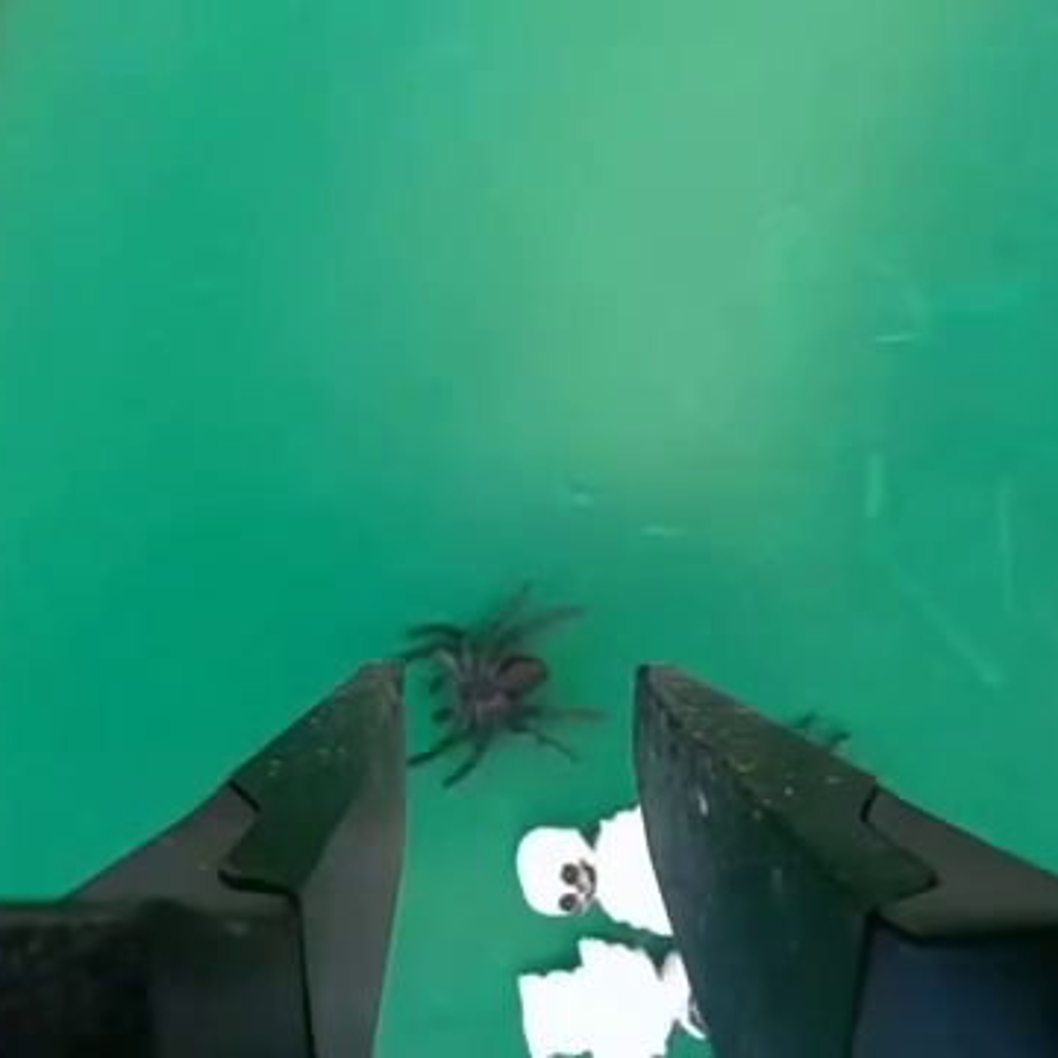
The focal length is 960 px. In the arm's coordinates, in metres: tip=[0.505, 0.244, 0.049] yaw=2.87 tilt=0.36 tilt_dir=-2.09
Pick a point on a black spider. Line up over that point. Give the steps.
Black spider: pixel (489, 692)
Where the gripper would land: (478, 658)
Gap right in the picture ≈ 0.002 m
Gap up in the picture ≈ -0.006 m
Picture right, in the arm's axes = (cos(yaw), sin(yaw)) = (cos(2.87), sin(2.87)) = (-0.963, 0.268)
Picture up, in the arm's axes = (-sin(yaw), cos(yaw)) = (-0.268, -0.963)
Move = gap right · picture right + gap up · picture up = 0.002 · (-0.963, 0.268) + (-0.006) · (-0.268, -0.963) = (0.000, 0.006) m
New position = tip + move = (0.505, 0.244) + (0.000, 0.006) = (0.505, 0.250) m
Distance to move = √(0.000² + 0.006²) = 0.006 m
Lined up to begin with (within 0.02 m)? 0.006 < 0.02, so yes
